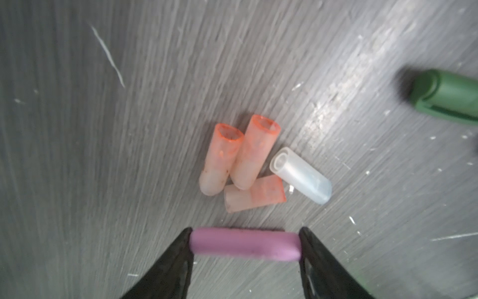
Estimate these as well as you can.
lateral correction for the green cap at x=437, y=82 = right
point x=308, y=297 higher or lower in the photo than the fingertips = lower
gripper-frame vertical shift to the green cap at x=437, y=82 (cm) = 7.8 up
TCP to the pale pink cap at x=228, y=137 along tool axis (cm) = 1.6
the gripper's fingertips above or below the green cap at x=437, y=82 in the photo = below
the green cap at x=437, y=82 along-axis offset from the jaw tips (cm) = 0.9
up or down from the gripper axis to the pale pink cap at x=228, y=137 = up
